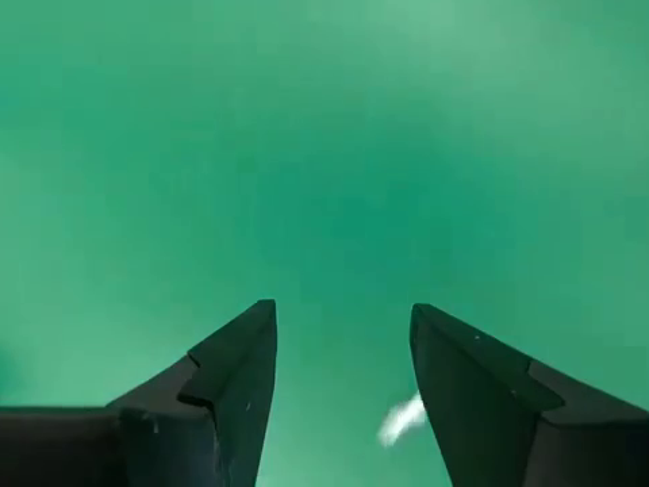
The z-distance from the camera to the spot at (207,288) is 8 inches.
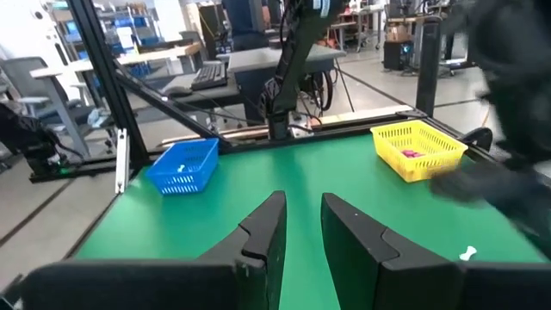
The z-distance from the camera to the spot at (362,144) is 26 inches.
